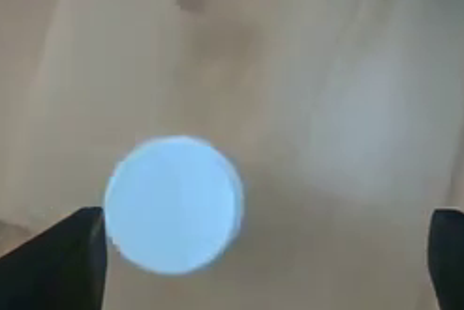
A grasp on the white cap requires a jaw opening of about 3.8 centimeters.
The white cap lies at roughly 16.3 centimeters from the camera.
